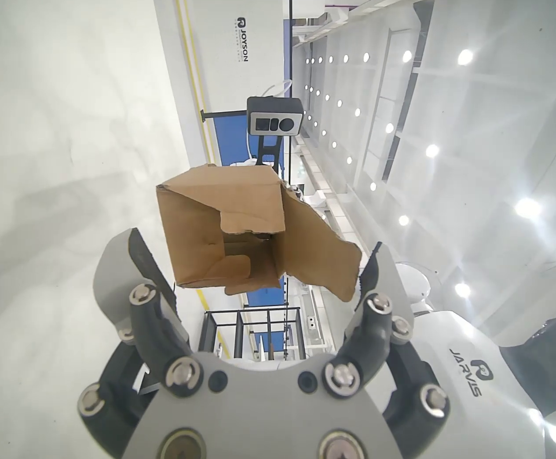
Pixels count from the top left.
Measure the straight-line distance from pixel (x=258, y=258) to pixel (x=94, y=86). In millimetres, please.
282 mm.
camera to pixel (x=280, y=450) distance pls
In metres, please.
0.044 m.
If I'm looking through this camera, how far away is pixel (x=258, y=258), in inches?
7.4 in.
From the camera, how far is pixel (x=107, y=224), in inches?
9.7 in.
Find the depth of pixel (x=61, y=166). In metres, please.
0.182 m.
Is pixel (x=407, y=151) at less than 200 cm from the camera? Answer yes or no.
No.
